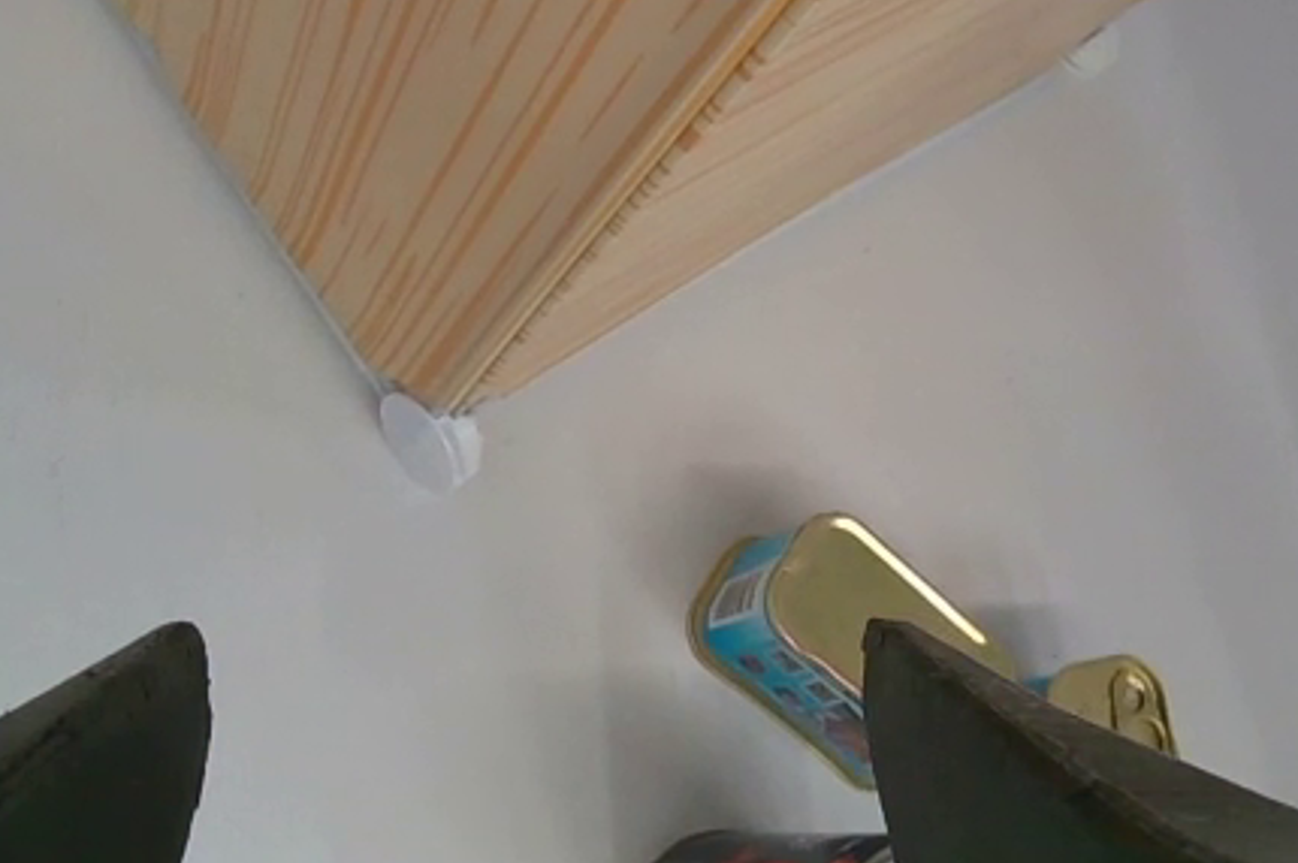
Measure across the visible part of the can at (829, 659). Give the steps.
Actual span ≈ 6.7 cm
Opposite edges: (779, 716), (911, 568)
Apparent span = √((911 - 779)² + (716 - 568)²) = 198 px
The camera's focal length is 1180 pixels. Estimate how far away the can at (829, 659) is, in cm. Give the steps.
Distance from the camera = focal length × actual span / apparent span = 1180 × 6.7 / 198 = 39.9 cm
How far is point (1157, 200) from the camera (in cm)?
55.4
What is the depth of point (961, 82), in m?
0.40
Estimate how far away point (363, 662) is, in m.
0.36
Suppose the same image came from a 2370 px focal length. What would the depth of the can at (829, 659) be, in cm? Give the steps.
Distance from the camera = focal length × actual span / apparent span = 2370 × 6.7 / 198 = 80.2 cm
